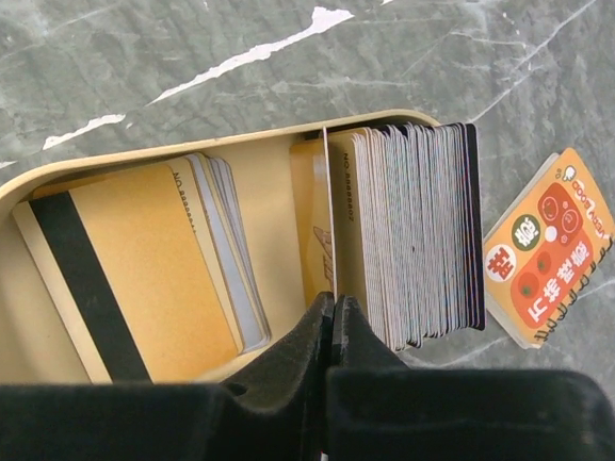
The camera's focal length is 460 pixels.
> Gust hitting the orange printed booklet at (x=549, y=245) on its outward-facing side: would it move right or left in the photo?
left
> Would the left arm have the shorter reach to the orange printed booklet at (x=549, y=245), if arms stood at the photo's left and right edges?
no
> If a depth cutoff kept only the closer of the thin card at (x=326, y=207) and the orange printed booklet at (x=549, y=245), would the thin card at (x=326, y=207) be cut out?
no
